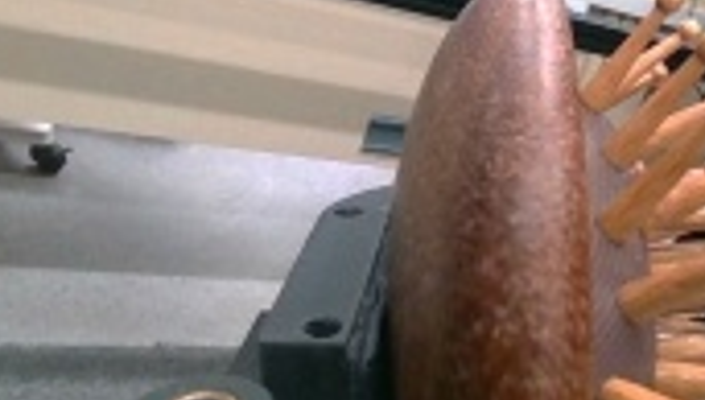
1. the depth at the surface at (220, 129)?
Approx. 139 centimetres.
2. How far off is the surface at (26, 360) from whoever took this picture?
Approx. 134 centimetres.
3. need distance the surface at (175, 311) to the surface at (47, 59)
Approx. 47 centimetres.
